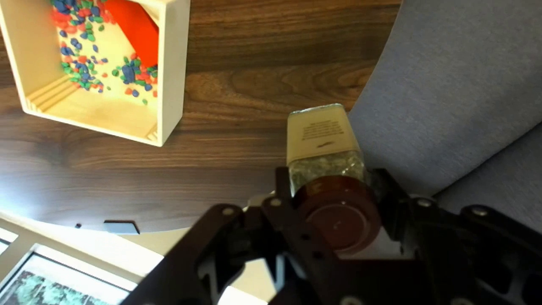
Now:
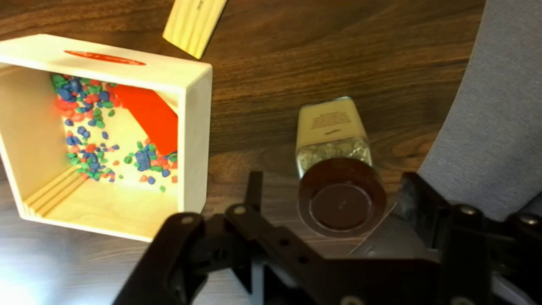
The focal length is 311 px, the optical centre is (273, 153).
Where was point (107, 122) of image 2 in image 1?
[97, 36]
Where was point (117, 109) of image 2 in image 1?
[106, 25]
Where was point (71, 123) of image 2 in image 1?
[65, 35]
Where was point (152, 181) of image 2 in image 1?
[136, 94]
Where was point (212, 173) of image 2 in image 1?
[188, 91]
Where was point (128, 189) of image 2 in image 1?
[115, 100]
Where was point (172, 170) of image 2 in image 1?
[153, 85]
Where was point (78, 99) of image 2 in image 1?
[72, 12]
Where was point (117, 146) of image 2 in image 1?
[106, 60]
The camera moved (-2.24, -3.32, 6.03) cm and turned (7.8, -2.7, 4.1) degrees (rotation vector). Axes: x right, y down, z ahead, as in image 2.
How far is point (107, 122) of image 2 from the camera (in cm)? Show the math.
Match in image 1: (97, 36)
Lens distortion: small
Corrected for the turn = (97, 36) rotated by (-7.8, 2.7, -4.1) degrees = (116, 96)
Shift in y = 96 - 122 = -26 px
Pixels from centre = 96 - 153 = -57 px
Depth = (focal length * move down - pixels from centre * move ahead) / shift = (311 * (-3.32) - (-57) * 6.03) / (-26) = (-1032.52 - (-343.71)) / (-26) = -688.81 / (-26) = 26.5 cm
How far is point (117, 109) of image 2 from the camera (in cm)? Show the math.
Match in image 1: (106, 25)
Lens distortion: small
Corrected for the turn = (106, 25) rotated by (-7.8, 2.7, -4.1) degrees = (124, 85)
Shift in y = 85 - 109 = -24 px
Pixels from centre = 85 - 153 = -68 px
Depth = (focal length * move down - pixels from centre * move ahead) / shift = (311 * (-3.32) - (-68) * 6.03) / (-24) = (-1032.52 - (-410.04)) / (-24) = -622.48 / (-24) = 25.9 cm
